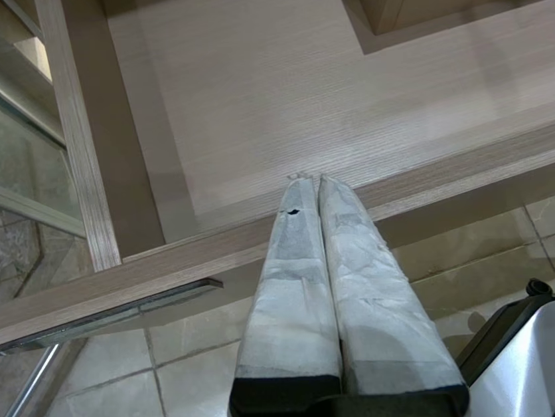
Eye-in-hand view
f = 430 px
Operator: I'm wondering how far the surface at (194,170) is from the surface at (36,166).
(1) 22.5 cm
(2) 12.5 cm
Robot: (1) 22.5 cm
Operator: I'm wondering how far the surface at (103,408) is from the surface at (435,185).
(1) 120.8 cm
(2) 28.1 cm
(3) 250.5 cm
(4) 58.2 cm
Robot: (4) 58.2 cm
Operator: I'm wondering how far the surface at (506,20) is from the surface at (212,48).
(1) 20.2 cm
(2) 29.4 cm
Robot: (2) 29.4 cm
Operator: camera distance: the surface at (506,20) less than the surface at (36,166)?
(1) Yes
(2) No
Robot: (1) Yes
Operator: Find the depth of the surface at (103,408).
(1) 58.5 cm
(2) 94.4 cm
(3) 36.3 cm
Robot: (1) 58.5 cm
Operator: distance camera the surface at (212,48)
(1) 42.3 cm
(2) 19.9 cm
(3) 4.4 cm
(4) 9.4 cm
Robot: (1) 42.3 cm
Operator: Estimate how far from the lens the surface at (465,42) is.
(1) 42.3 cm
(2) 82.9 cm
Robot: (1) 42.3 cm
